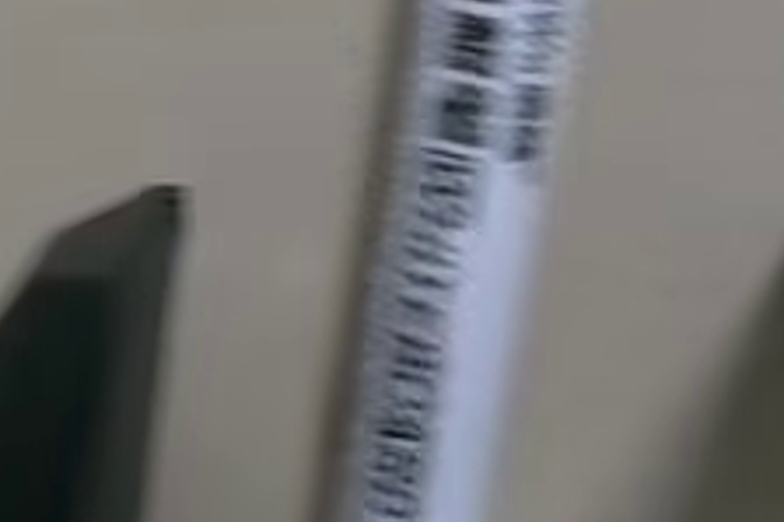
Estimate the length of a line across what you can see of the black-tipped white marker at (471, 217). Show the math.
True span ~ 1.5 cm
Edge pixels: (393, 204), (541, 230)
Span in pixels = sqrt((541 - 393)**2 + (230 - 204)**2) = 150 px
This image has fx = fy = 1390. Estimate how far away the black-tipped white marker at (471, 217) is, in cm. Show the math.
Depth = focal length * true span / span in pixels = 1390 * 1.5 / 150 = 13.9 cm
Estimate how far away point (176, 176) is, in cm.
14.2
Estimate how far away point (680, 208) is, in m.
0.139
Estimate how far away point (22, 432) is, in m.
0.085
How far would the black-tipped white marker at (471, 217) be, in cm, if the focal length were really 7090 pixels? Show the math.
Depth = focal length * true span / span in pixels = 7090 * 1.5 / 150 = 70.9 cm
